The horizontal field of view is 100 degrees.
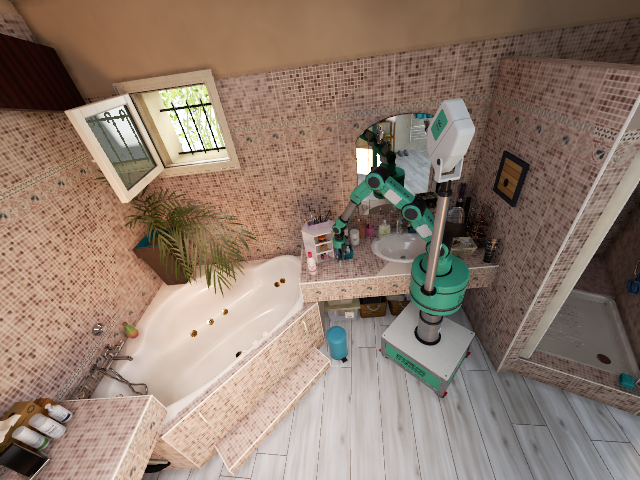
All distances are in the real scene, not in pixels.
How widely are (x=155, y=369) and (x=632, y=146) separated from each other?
3077 millimetres

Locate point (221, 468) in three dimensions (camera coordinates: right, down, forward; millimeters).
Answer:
(-683, 1584, 1876)

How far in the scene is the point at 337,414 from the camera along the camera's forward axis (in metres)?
2.056

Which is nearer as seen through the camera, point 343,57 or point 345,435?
point 343,57

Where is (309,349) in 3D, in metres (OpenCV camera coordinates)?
(-0.092, 0.964, 2.382)

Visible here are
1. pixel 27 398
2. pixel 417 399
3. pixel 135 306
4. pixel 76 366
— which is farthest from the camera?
pixel 135 306

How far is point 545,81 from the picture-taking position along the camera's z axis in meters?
1.398

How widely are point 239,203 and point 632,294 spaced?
3.186m

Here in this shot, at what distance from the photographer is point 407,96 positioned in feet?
6.096

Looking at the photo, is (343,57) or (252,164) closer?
(343,57)

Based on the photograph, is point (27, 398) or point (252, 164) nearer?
point (27, 398)

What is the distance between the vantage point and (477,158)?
2.118 m

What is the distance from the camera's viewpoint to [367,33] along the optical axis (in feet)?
5.441

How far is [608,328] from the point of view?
2.201 meters

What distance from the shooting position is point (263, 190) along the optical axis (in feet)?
7.455

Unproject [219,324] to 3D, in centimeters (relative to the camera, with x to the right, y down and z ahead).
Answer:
(-92.5, 77.7, 248.9)

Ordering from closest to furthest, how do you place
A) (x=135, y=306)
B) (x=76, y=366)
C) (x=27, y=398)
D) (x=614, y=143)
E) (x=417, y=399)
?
(x=614, y=143), (x=27, y=398), (x=76, y=366), (x=417, y=399), (x=135, y=306)

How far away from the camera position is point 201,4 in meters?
1.575

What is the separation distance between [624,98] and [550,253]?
30.11 inches

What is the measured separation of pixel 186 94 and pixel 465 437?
13.305ft

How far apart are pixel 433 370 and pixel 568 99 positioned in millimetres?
1753

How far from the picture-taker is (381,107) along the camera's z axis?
189.8 centimetres

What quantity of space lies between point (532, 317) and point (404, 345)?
858mm
